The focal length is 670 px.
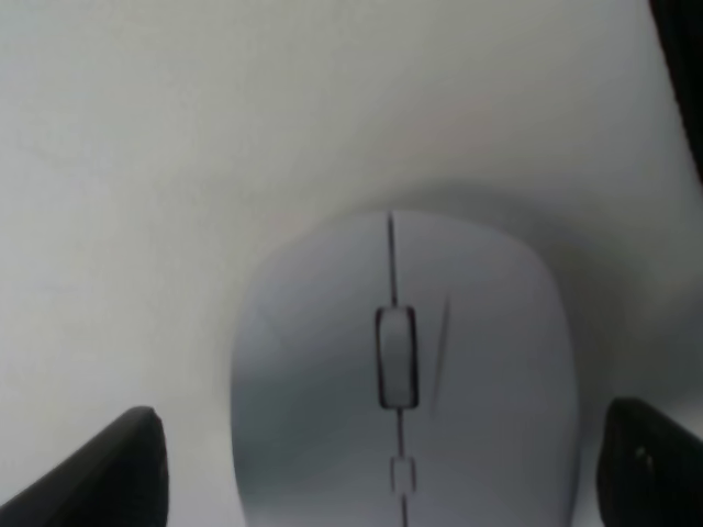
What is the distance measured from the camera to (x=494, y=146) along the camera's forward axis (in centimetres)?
11.9

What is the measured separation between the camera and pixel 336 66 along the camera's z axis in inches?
4.52

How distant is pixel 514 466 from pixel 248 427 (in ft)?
0.149

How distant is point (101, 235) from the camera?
0.423 ft

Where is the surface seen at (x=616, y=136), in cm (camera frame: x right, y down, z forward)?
(4.6, -2.2, 11.7)

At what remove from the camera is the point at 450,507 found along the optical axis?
11.3 cm

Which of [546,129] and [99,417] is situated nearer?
[546,129]

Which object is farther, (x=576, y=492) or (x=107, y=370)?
(x=107, y=370)

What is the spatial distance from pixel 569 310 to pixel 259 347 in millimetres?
60

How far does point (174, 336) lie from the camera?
0.447 ft

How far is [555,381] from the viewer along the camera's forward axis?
0.112 meters

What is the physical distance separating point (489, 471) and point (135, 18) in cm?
9.6

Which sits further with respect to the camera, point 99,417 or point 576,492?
point 99,417

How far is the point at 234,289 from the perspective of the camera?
0.132m

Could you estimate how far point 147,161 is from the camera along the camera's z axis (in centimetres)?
12.3

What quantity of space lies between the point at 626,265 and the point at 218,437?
9.0cm

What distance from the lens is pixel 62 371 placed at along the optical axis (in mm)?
140

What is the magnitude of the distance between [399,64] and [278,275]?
0.137ft

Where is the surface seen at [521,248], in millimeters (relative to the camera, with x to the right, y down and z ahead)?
(29, -2, 112)

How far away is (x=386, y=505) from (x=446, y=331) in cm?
3.1

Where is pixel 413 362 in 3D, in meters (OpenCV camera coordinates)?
(0.010, 0.017, 0.110)
